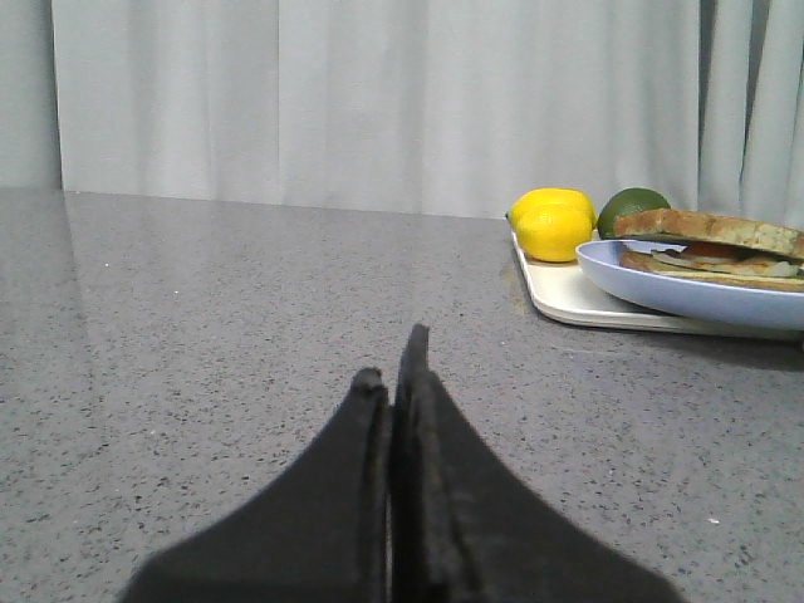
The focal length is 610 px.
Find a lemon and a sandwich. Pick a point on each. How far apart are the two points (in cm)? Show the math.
Lemon: pixel (550, 231), depth ≈ 57.3 cm
Sandwich: pixel (738, 251), depth ≈ 46.8 cm
Gap across the image ≈ 11.7 cm
Depth gap = 57.3 - 46.8 = 10.5 cm
Distance = sqrt(gap across the image^2 + depth gap^2) = sqrt(11.7^2 + 10.5^2) = 15.7 cm
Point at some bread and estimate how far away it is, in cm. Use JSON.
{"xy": [655, 225], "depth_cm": 45.3}
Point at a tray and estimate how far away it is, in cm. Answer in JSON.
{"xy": [565, 295], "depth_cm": 51.0}
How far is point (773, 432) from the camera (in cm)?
32.4
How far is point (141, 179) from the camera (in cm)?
81.0
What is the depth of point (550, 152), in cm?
76.4
